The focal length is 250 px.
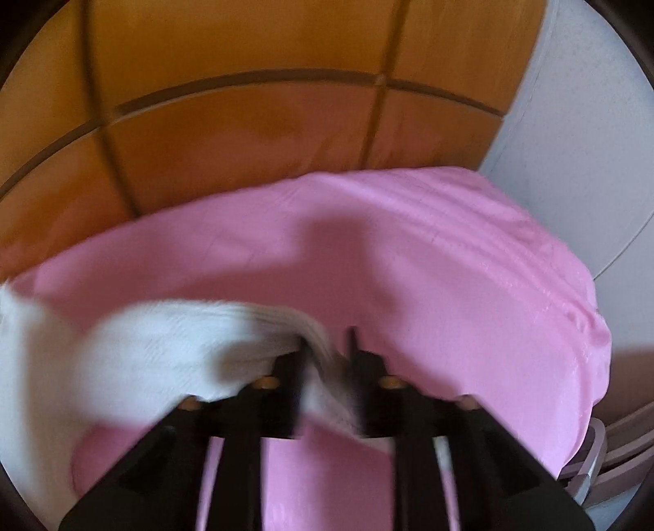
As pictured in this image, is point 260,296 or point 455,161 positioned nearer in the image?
point 260,296

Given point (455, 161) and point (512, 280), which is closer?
point (512, 280)

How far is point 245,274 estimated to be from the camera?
0.228m

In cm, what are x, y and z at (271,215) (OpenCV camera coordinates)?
(-6.2, -6.6, 28.5)

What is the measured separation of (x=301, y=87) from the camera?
0.242 m

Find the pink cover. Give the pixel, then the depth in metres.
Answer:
(450, 266), 0.260 metres

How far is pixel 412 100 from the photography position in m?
0.291

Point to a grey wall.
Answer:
(572,143)

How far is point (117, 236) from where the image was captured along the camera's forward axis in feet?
0.823

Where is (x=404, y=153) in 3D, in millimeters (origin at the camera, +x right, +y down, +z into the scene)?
(131, -195, 370)

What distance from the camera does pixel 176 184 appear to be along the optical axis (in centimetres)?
28.6

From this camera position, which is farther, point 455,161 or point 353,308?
point 455,161

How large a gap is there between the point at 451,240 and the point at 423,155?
0.196m

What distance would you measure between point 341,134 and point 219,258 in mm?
232

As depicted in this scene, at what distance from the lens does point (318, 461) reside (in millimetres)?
138

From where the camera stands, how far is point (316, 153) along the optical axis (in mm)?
328

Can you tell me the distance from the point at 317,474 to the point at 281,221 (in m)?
0.251

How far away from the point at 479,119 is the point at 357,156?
26.5 centimetres

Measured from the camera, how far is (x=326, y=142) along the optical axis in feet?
1.045
